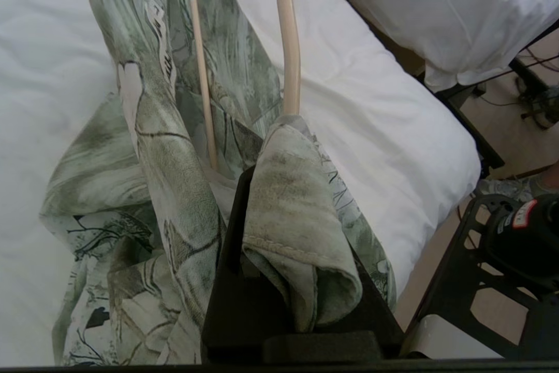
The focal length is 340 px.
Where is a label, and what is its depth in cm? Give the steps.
Location: (520, 220)
Opposite edges: (518, 228), (528, 201)
Span in pixels = sqrt((528 - 518)^2 + (228 - 201)^2) = 29 px
Physical span: about 3.7 cm
Depth = focal length * physical span / span in pixels = 340 * 3.7 / 29 = 43.4 cm
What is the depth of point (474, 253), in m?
0.46
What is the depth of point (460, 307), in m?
0.42
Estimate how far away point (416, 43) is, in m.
0.96
